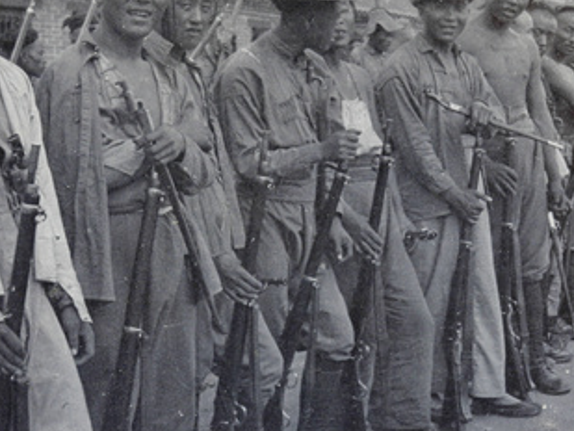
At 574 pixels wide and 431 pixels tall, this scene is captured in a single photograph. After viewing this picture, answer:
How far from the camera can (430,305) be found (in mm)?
5675

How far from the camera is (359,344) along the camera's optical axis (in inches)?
200

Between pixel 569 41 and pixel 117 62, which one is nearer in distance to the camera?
pixel 117 62

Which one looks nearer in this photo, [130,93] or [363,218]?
[130,93]

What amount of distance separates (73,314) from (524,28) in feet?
17.8

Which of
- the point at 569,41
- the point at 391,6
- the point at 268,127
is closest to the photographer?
the point at 268,127

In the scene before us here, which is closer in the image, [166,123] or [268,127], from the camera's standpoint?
[166,123]

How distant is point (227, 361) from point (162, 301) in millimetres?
452

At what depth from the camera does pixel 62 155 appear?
362 centimetres

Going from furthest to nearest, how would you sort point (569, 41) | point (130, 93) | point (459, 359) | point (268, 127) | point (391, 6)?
point (391, 6), point (569, 41), point (459, 359), point (268, 127), point (130, 93)

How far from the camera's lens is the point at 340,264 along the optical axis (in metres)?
5.12

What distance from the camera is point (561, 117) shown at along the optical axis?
7826mm

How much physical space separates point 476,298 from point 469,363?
365 millimetres

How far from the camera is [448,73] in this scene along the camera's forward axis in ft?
18.6

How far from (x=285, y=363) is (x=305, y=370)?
0.27m

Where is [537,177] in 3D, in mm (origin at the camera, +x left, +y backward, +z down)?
(-1478, -6363, -224)

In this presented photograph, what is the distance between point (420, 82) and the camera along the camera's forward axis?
5.56 m

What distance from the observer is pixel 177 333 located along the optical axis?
389cm

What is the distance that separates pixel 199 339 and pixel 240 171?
2.45 ft

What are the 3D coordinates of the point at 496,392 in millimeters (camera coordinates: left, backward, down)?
(-1146, -5881, 969)

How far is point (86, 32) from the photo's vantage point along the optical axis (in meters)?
3.95

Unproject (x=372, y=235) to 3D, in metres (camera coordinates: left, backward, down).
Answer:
(-0.39, -4.96, 0.09)

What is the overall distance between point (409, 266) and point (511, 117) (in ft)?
4.38
